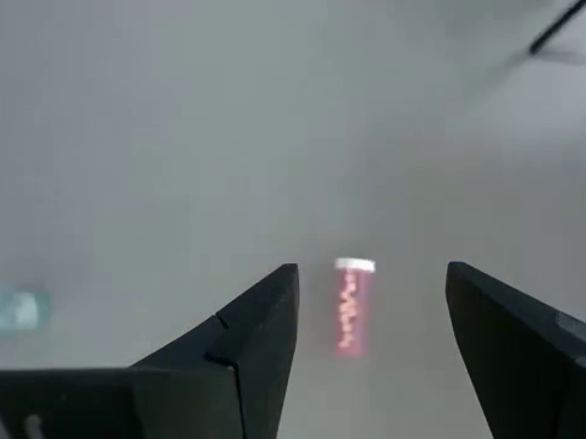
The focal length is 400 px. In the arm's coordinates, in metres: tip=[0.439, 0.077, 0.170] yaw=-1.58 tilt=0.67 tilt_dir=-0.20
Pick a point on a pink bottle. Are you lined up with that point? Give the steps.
Pink bottle: at (352, 304)
Spot straight below the gripper: (321, 316)
Offset right in the image: about 0.020 m
Offset up in the image: about 0.008 m
Image right, in the arm's axes = (cos(yaw), sin(yaw)) = (cos(-1.58), sin(-1.58)) = (-0.009, -1.000)
Image up, in the arm's axes = (-sin(yaw), cos(yaw)) = (1.000, -0.009)
Move = offset right * image right + offset up * image up = 0.020 * (-0.009, -1.000) + 0.008 * (1.000, -0.009) = (0.008, -0.020) m
New position = tip + move = (0.439, 0.077) + (0.008, -0.020) = (0.447, 0.057) m
Length of the move = sqrt(0.008^2 + (-0.020)^2) = 0.022 m
Lined up (within 0.02 m)? 0.022 >= 0.02, so no
